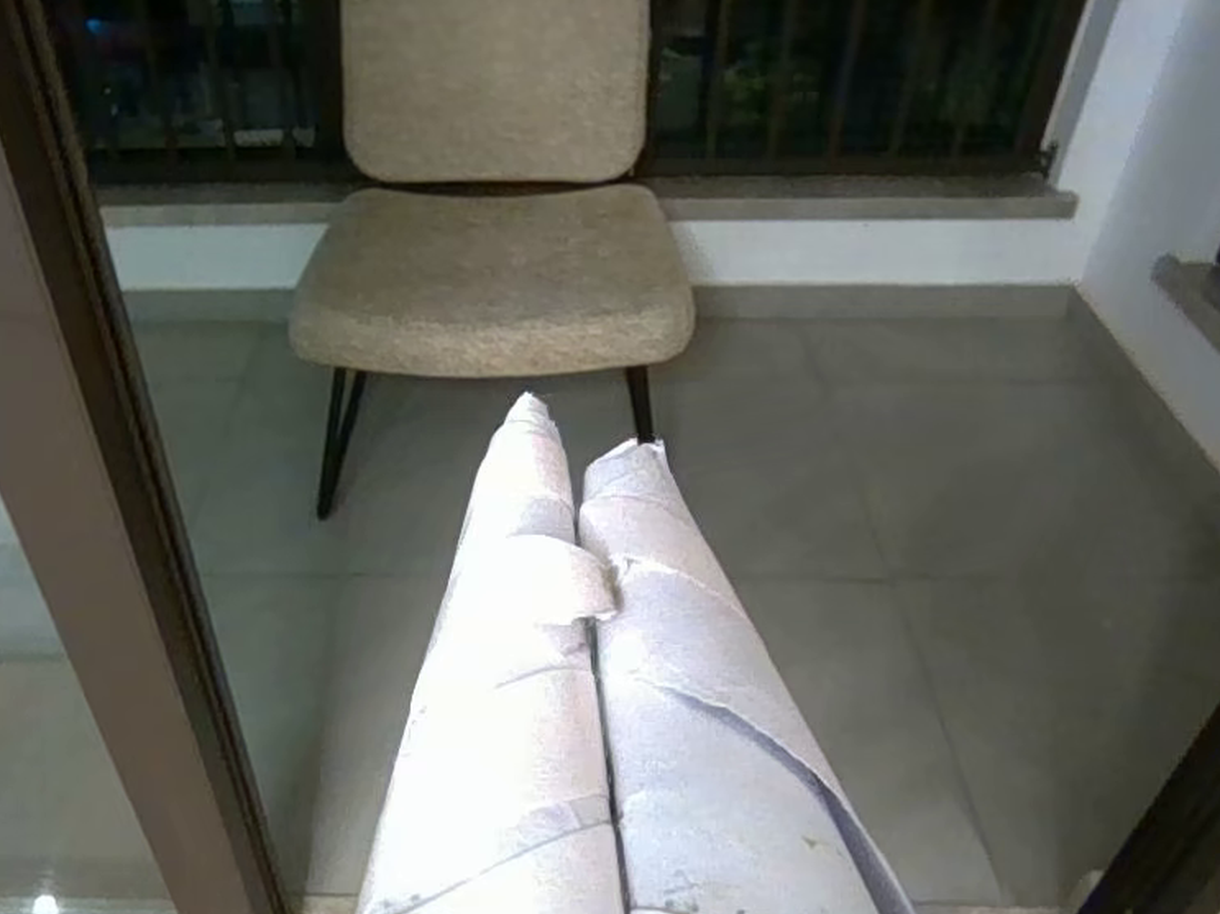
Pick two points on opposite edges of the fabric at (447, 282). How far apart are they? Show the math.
Physical size ~ 60.5 cm
Edge pixels: (298, 284), (686, 279)
Size in the image = sqrt((686 - 298)**2 + (284 - 279)**2) = 388 px
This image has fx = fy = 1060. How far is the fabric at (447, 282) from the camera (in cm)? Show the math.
Distance = focal length * physical size / size in the image = 1060 * 60.5 / 388 = 165.3 cm
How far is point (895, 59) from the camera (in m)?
2.062
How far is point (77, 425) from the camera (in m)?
0.680
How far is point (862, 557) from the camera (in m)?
1.756
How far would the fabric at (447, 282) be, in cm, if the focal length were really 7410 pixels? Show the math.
Distance = focal length * physical size / size in the image = 7410 * 60.5 / 388 = 1155.4 cm
